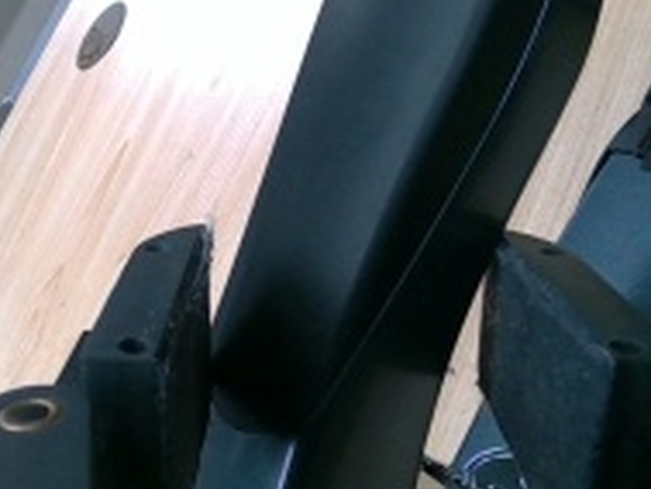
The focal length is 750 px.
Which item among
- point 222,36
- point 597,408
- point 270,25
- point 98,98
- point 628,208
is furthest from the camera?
point 98,98

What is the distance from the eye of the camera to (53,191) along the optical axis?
0.41m

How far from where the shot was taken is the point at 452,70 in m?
0.08

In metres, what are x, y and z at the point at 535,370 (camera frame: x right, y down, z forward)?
(0.023, 0.014, 0.086)

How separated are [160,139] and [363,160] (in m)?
0.28

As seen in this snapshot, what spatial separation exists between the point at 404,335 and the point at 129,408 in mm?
35

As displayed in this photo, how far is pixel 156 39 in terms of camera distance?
0.40 meters

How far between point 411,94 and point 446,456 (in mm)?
131

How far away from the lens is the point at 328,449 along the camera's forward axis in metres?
0.09

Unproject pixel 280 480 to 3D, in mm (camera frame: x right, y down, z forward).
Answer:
(-5, 28, 87)

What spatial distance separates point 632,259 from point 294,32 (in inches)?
7.60

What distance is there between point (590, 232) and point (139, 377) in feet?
0.43

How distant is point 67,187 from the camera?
39.8 cm

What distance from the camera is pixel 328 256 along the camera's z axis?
0.09 m

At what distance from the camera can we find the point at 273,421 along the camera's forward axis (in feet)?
0.29

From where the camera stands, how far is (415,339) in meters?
0.09

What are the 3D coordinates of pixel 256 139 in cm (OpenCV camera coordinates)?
(-2.9, -4.3, 30.5)

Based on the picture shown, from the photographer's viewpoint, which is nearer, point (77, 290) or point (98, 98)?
point (77, 290)

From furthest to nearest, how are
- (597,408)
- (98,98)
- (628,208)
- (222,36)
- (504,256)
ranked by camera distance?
(98,98), (222,36), (628,208), (504,256), (597,408)

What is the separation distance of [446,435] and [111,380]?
0.14 meters

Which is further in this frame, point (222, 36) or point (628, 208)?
point (222, 36)

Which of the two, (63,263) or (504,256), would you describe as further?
(63,263)

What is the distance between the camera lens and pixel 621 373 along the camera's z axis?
0.231 feet
